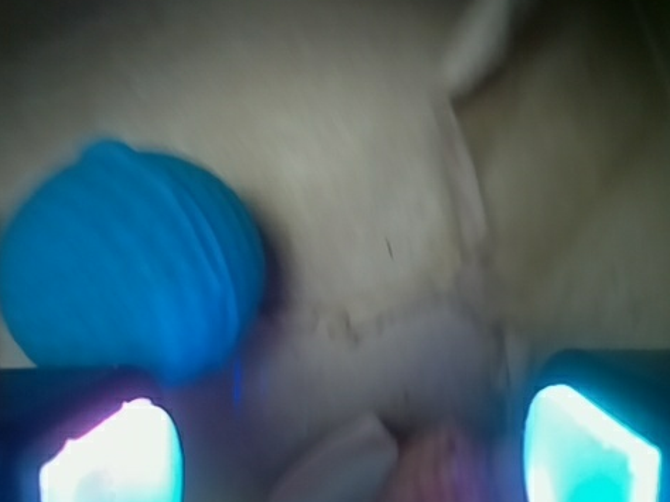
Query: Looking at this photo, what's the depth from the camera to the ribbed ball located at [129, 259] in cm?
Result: 6.6 cm
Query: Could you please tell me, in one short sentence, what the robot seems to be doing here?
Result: The gripper seems to be reaching towards some items on a pale surface, perhaps to pick one up.
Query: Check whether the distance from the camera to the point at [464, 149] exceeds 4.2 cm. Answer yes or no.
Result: Yes
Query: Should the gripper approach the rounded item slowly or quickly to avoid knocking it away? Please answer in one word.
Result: Slowly
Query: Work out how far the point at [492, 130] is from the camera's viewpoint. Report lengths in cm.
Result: 8.8 cm
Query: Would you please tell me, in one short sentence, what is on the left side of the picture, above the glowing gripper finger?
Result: It is a bright blue, ball-like object with ridges on its surface.
